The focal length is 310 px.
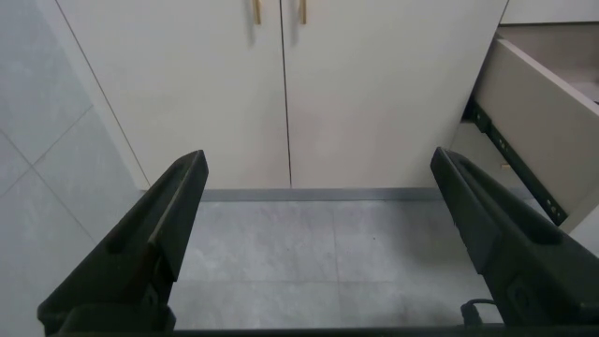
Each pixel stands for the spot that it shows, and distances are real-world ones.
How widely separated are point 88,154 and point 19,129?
16.5 centimetres

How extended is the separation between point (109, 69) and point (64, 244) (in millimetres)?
368

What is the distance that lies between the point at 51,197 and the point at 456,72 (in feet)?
2.80

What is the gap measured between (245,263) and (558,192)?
0.69 metres

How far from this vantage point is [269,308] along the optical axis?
73.8 cm

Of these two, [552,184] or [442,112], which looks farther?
[442,112]

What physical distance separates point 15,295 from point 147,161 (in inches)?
15.32

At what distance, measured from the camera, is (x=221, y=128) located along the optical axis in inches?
28.97

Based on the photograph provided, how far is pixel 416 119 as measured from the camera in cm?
72.3

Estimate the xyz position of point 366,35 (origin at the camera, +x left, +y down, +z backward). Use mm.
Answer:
(-130, -268, -588)

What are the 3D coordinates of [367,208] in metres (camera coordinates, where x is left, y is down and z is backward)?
(-0.218, 0.113, -0.975)

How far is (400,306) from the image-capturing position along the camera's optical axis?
735 mm

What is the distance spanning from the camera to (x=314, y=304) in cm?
74.3

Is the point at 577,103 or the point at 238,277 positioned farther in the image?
the point at 238,277

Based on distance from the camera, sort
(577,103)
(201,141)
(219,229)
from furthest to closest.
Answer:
1. (219,229)
2. (201,141)
3. (577,103)

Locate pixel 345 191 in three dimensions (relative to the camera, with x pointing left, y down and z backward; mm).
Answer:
(-149, 59, -975)

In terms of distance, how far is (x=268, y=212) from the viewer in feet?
3.18

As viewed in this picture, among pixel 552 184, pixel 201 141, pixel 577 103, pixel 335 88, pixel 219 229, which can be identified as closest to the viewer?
pixel 577 103

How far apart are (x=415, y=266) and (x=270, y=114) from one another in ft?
1.80

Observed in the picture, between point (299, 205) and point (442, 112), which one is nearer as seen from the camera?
point (442, 112)

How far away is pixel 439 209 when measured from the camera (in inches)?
37.52

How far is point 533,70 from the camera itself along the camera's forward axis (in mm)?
512

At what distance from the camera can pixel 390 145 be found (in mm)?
779
